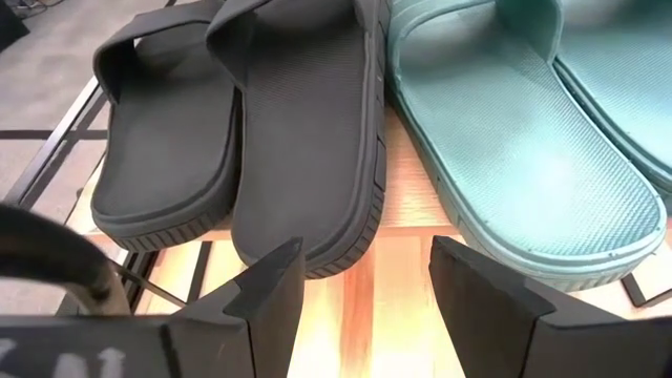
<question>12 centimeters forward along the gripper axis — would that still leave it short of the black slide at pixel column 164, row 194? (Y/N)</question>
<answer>N</answer>
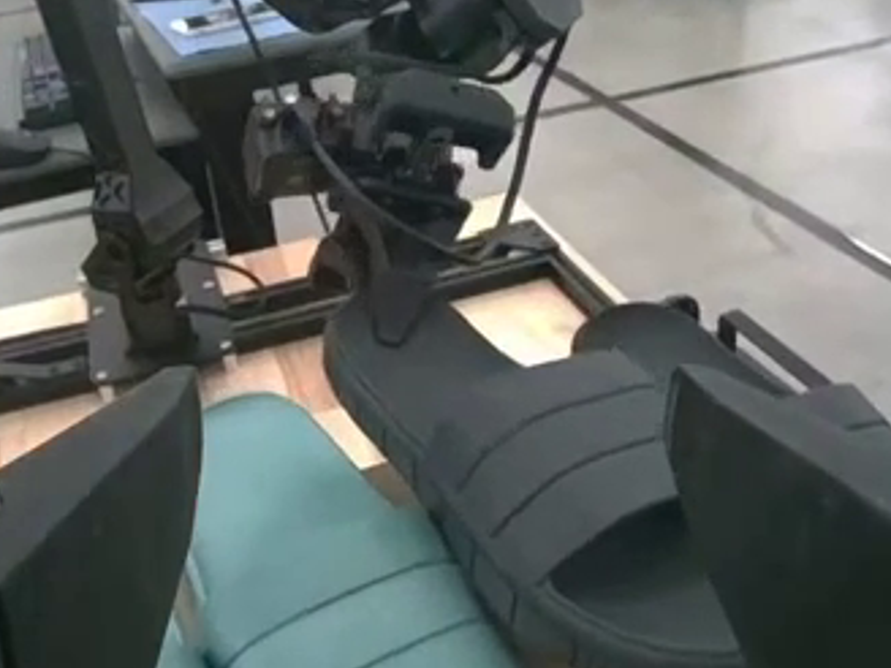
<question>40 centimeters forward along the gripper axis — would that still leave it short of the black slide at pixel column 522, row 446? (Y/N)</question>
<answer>N</answer>
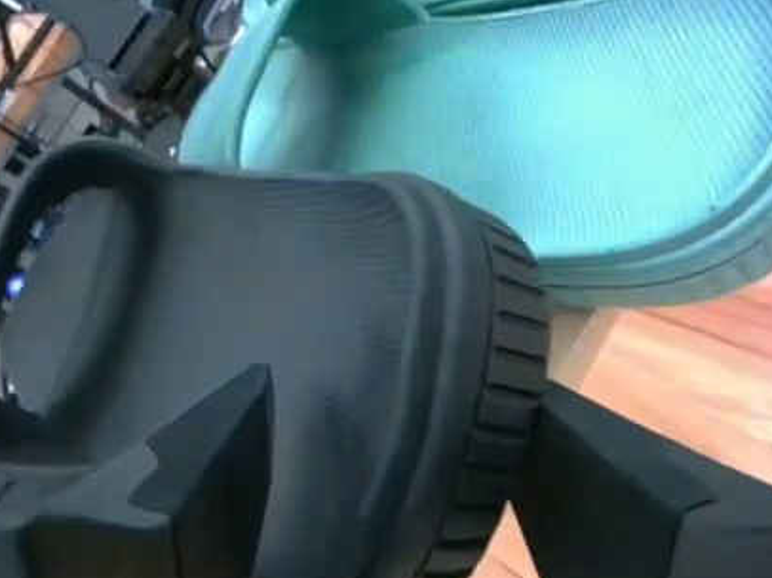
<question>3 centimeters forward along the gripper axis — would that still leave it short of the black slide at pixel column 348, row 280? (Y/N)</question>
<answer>N</answer>
